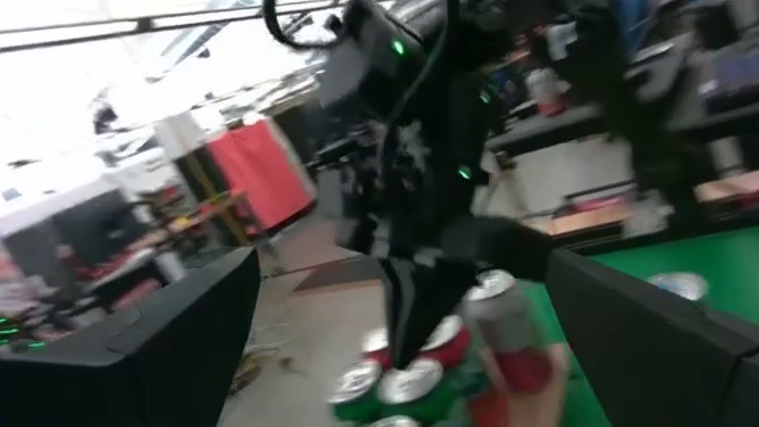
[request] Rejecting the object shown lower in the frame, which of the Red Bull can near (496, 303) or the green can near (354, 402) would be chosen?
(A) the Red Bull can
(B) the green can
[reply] A
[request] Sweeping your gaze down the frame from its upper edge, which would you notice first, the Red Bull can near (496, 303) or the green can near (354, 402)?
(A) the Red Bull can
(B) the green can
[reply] A
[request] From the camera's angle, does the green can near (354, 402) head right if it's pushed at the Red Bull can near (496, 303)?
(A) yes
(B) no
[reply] A
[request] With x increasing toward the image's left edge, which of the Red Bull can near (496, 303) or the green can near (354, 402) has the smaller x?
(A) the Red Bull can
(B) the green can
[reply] A
